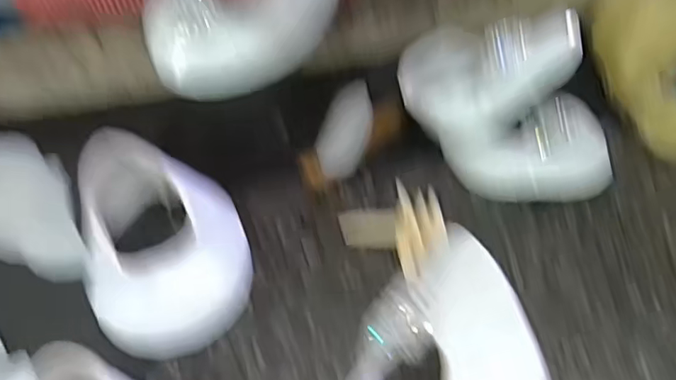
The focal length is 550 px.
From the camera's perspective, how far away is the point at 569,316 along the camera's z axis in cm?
40.4

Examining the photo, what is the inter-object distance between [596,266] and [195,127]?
385 millimetres

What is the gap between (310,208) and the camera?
486mm

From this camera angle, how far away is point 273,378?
39.0 centimetres

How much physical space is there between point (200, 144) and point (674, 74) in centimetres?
44.2

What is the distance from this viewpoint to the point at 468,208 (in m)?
0.473

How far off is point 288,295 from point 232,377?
7.3 centimetres

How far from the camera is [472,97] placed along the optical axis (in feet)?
1.518

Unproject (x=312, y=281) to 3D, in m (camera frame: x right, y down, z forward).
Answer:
(-0.021, 0.072, 0.440)

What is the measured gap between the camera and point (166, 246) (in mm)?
441

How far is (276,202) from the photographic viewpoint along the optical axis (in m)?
0.492

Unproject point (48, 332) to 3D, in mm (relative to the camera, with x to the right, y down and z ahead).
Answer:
(-222, 109, 425)

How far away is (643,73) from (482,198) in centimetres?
19.3

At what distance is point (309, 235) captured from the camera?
0.467 m

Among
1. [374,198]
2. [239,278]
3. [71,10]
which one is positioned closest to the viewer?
[239,278]

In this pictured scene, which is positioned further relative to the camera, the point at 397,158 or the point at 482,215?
the point at 397,158

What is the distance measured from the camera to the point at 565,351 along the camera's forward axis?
1.270ft

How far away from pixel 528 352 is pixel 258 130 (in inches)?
15.45

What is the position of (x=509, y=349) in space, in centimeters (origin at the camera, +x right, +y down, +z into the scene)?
(7.7, 7.2, 25.0)

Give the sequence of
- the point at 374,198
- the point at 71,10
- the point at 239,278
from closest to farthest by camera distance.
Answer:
1. the point at 239,278
2. the point at 374,198
3. the point at 71,10

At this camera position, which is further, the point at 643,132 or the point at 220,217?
the point at 643,132

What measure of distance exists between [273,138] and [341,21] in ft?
0.500
